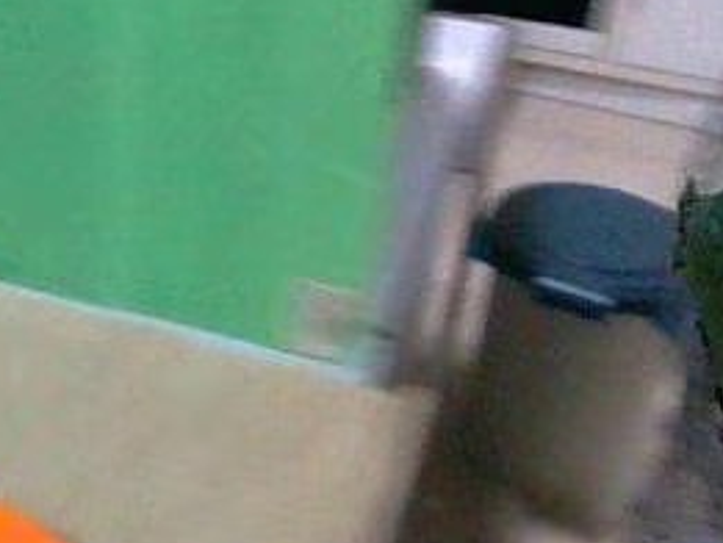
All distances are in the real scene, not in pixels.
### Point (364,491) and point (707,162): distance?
approximately 9.0 inches

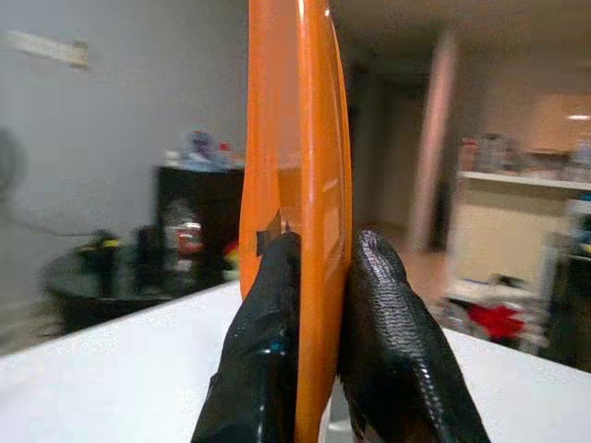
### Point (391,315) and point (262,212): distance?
approximately 4.7 inches

